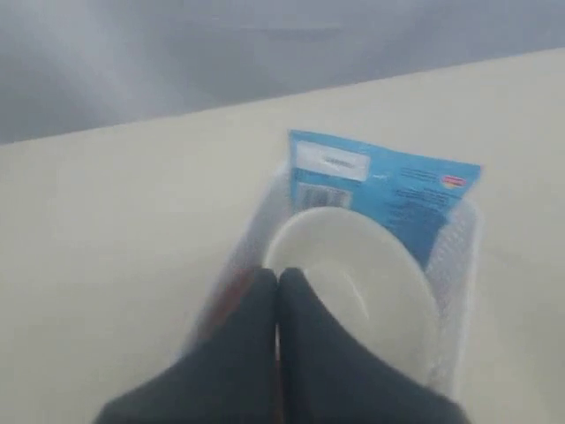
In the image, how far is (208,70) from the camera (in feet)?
2.585

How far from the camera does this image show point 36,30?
2.122 ft

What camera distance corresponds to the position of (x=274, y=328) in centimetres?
8.8

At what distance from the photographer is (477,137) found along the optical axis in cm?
47.5

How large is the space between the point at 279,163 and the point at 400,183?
0.609 ft

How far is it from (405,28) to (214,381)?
2.844ft

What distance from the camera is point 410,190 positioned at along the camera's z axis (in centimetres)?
27.3

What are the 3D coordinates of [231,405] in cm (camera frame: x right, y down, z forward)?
(-0.6, 2.7, 5.5)

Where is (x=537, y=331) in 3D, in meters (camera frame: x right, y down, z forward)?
(0.194, 0.106, 0.333)

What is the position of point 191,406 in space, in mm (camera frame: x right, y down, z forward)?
(-11, 27, 54)

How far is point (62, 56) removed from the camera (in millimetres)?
689

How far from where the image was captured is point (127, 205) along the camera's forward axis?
15.72 inches

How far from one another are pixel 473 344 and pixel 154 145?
0.342m

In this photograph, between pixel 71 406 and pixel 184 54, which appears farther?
pixel 184 54

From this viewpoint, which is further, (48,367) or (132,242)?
(132,242)

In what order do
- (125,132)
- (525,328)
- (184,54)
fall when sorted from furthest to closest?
1. (184,54)
2. (125,132)
3. (525,328)

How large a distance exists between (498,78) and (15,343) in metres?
0.575

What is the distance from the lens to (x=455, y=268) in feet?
1.186

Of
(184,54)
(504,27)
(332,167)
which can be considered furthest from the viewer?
(504,27)

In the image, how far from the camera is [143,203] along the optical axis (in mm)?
401

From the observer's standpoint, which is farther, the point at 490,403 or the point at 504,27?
the point at 504,27

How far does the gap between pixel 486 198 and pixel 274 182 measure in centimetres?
23.0

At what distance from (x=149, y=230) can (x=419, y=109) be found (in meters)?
0.328
